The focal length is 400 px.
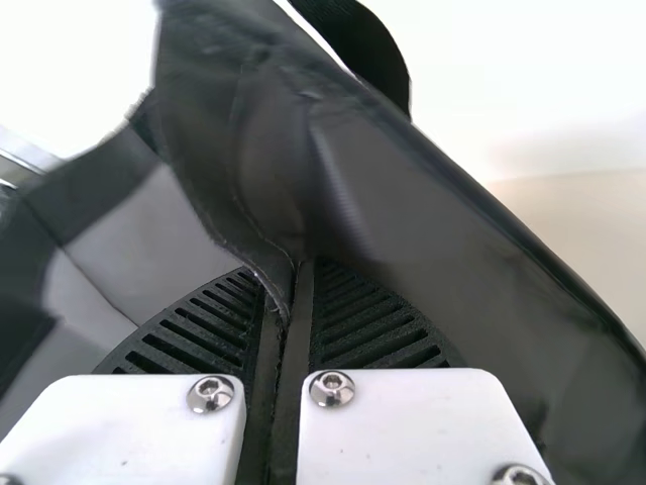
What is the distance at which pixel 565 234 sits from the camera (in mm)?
382

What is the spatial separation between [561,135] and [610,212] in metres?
0.085

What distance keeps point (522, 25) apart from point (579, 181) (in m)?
0.193

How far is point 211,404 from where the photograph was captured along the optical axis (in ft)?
0.213

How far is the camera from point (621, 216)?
0.350m

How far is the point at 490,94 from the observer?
34.3 cm

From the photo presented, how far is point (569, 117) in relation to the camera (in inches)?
12.87

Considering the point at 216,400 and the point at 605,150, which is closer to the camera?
the point at 216,400

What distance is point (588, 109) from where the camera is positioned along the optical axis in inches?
12.26

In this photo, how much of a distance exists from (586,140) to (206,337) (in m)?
0.377

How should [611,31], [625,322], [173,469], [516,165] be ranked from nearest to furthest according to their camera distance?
[173,469], [611,31], [625,322], [516,165]

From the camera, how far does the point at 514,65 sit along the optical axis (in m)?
0.305

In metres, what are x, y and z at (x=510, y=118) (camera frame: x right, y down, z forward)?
(0.170, -0.112, 0.358)

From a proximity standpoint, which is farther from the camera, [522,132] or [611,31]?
[522,132]

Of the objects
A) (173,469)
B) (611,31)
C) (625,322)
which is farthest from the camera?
(625,322)

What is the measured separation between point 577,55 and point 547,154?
0.120m

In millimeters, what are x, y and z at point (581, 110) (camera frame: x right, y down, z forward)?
(207, -105, 315)

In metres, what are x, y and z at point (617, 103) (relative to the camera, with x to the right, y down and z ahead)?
(0.221, -0.104, 0.295)

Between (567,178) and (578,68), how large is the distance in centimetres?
15.4

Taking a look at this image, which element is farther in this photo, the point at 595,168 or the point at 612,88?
the point at 595,168

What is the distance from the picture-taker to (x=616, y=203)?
1.178 ft

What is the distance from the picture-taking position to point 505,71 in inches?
12.34

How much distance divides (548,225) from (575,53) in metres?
0.179
